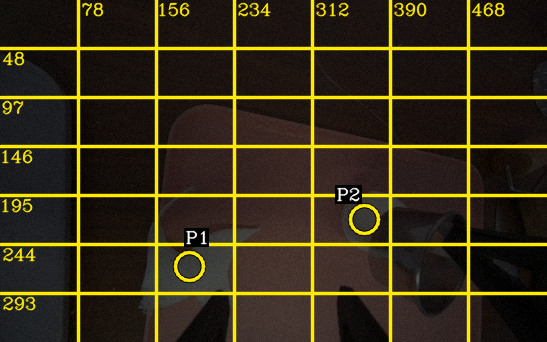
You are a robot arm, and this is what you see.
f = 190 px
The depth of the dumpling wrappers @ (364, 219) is 187 mm.
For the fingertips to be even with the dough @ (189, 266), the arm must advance 52 mm.
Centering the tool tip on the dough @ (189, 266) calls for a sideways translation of 71 mm left.
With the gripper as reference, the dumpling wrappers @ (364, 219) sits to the right.
